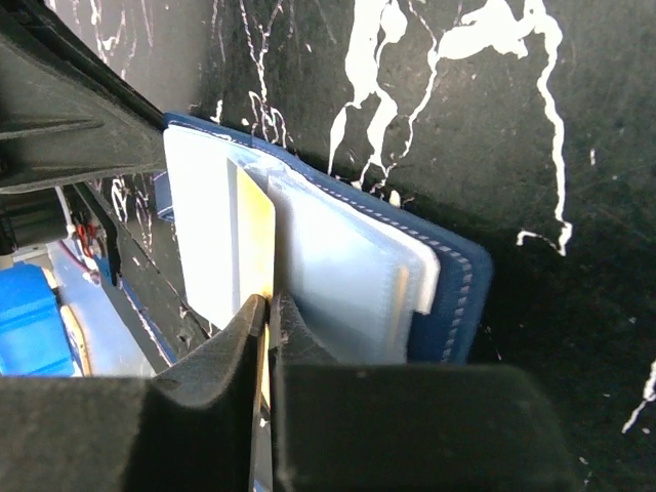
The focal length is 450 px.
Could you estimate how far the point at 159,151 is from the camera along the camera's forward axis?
0.19 meters

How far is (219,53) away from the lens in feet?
0.54

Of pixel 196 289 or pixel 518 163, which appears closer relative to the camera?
pixel 518 163

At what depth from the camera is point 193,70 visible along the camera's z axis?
181 mm

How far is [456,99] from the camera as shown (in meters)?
0.10

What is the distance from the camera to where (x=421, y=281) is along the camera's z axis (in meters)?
0.11

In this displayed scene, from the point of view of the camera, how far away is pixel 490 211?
0.339 feet

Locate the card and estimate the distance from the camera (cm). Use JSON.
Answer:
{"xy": [255, 247], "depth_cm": 15.9}

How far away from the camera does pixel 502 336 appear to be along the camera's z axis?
11.0 centimetres

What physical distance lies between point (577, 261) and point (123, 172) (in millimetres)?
174

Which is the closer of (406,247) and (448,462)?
(448,462)

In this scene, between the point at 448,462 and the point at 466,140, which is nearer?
the point at 448,462

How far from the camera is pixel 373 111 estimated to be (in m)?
0.12

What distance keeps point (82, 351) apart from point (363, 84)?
29.36 inches

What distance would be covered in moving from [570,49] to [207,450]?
0.289ft

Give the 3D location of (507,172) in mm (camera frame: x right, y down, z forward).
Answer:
(38, -16, 98)

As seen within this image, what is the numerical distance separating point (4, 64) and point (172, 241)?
125mm

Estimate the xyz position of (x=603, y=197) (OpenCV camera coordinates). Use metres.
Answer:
(0.050, -0.009, 0.086)
